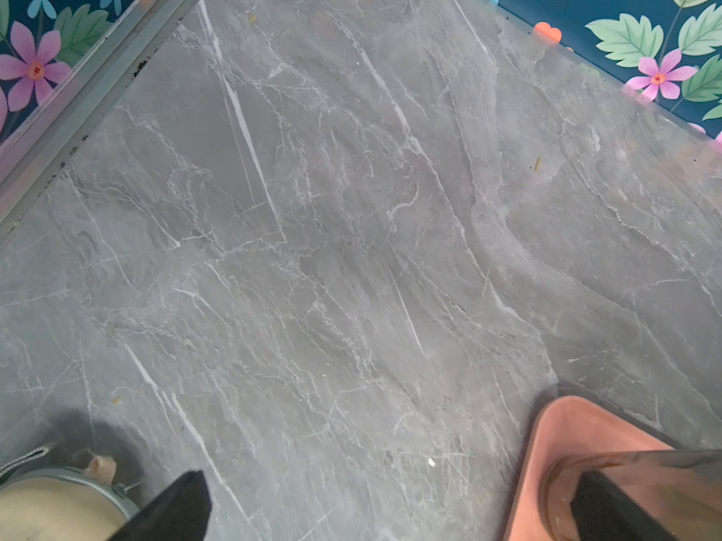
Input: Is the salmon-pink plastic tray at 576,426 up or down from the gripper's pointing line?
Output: down
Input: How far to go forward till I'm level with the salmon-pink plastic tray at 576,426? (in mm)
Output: about 147 mm
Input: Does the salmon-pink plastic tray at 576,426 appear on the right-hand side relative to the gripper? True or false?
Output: true
